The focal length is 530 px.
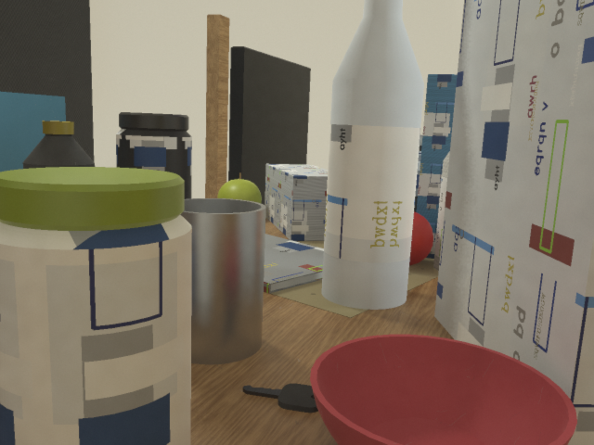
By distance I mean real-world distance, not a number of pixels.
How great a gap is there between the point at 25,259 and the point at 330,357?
0.151 metres

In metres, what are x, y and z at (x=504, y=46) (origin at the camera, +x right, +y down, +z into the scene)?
(0.124, -0.105, 0.317)

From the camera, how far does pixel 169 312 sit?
0.626ft

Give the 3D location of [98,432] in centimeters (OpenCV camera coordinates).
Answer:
(-6.7, 7.1, 18.0)

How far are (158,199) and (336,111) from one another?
276 millimetres

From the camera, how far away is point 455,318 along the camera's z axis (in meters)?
0.384

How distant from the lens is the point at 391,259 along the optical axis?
0.436 meters

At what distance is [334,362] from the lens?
26.5 centimetres

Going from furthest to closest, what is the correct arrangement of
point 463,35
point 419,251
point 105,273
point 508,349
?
point 419,251 → point 463,35 → point 508,349 → point 105,273

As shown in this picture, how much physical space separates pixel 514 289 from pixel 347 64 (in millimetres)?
224

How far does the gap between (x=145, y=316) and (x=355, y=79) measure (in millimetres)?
290

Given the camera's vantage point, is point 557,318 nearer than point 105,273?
No

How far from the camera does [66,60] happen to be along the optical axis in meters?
4.583

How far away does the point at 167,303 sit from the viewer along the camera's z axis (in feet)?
0.621

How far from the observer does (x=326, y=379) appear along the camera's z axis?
0.254 m

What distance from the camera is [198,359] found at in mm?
329

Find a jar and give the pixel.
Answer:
(95, 307)
